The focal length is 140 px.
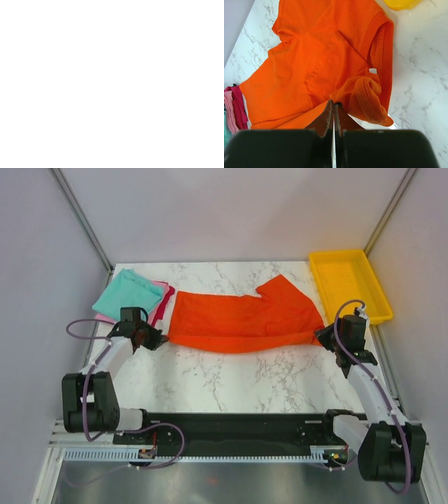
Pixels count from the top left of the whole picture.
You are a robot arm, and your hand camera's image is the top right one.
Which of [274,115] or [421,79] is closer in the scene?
[421,79]

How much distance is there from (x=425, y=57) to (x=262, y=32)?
46.7 cm

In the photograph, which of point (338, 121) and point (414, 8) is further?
point (414, 8)

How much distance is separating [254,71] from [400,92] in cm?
50.9

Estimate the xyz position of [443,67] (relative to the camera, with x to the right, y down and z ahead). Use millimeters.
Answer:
(144, -22, 185)

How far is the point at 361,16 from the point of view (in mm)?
236

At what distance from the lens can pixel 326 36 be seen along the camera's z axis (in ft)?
0.957

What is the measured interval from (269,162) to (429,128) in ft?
0.765

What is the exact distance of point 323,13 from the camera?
287 millimetres

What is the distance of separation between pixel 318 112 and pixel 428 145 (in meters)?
0.281

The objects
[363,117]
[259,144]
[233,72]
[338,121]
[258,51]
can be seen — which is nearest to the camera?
[259,144]

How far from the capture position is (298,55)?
1.130ft

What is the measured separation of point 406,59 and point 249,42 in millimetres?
543

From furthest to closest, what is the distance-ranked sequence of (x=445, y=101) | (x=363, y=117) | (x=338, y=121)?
(x=445, y=101)
(x=363, y=117)
(x=338, y=121)

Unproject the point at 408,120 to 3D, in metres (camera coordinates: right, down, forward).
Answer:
(0.113, 0.057, 0.218)

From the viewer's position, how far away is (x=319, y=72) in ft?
1.014

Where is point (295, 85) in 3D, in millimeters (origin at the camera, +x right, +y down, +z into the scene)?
(-105, 4, 362)

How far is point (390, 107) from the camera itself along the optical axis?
0.232 metres

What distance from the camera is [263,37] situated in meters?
0.457

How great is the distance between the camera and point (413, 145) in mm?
31

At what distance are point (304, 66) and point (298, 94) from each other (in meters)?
0.075

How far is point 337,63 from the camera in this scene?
0.923 ft

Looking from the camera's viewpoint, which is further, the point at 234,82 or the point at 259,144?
the point at 234,82
